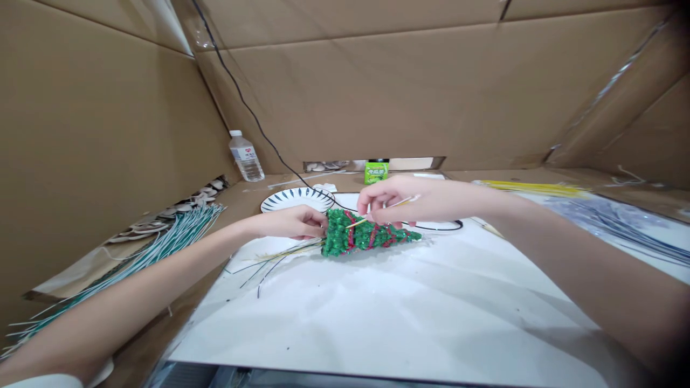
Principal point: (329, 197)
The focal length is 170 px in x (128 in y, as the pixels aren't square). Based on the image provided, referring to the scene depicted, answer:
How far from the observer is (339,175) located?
0.62 metres

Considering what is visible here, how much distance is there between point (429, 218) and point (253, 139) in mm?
627

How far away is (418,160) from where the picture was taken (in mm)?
619

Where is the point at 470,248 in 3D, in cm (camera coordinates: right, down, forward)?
(23.5, 11.3, 28.3)

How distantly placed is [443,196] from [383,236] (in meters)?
0.15

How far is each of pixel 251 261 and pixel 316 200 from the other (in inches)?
10.00

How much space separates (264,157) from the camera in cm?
61.5

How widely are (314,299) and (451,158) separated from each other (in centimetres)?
66.1

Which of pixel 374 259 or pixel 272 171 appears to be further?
pixel 272 171

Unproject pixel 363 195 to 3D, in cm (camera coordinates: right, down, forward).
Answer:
(3.9, -0.3, 19.8)

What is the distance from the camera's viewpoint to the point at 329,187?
48.2 cm

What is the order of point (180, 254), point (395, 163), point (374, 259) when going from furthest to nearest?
point (395, 163) > point (374, 259) > point (180, 254)

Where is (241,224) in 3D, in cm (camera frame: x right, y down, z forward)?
(-10.3, 4.3, 19.8)

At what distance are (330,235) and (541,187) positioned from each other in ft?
1.90

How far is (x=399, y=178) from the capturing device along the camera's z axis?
170mm

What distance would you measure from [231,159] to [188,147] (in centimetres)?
16.1

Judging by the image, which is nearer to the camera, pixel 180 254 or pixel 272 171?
pixel 180 254

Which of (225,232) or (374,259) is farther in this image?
(374,259)

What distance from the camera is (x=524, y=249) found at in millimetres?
153

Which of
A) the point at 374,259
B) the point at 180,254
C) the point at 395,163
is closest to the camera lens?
the point at 180,254

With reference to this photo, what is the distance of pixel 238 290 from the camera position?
0.786 feet

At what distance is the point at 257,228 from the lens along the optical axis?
7.91 inches

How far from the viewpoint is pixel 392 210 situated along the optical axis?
165mm
